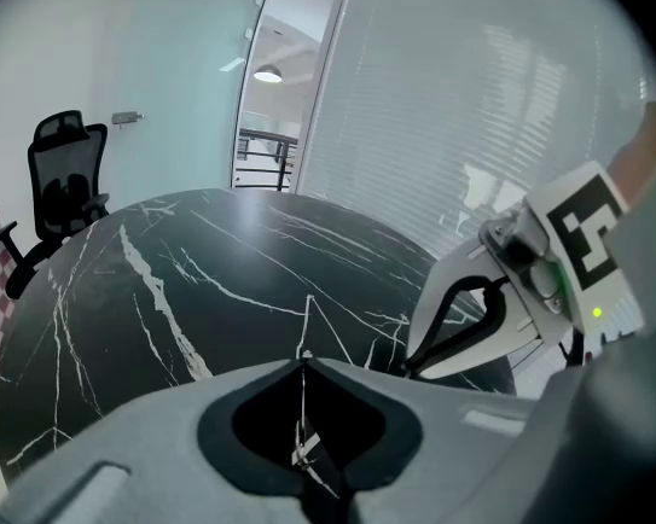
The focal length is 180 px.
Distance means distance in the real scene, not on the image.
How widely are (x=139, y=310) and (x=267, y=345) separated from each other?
0.139 metres

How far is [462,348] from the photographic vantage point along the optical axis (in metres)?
0.120

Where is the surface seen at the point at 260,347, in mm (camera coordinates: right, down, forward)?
(-60, 77, 146)

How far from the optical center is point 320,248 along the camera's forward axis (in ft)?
1.084

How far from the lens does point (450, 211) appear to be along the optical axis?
19.83 inches

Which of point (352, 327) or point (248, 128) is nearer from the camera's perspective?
point (352, 327)

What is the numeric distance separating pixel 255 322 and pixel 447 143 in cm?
66.6

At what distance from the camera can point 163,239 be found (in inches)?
8.69

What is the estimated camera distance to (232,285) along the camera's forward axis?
7.66 inches

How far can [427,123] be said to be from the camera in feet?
1.540

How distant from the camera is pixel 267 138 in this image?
1697 millimetres

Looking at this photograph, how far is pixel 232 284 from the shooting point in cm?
19.6

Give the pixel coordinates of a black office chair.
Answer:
(67, 185)

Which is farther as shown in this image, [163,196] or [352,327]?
[163,196]

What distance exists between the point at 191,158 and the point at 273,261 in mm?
1526

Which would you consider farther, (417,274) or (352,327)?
(417,274)

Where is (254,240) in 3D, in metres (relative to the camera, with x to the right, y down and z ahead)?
(-0.123, -0.037, 0.289)

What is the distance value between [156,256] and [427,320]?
0.324 m
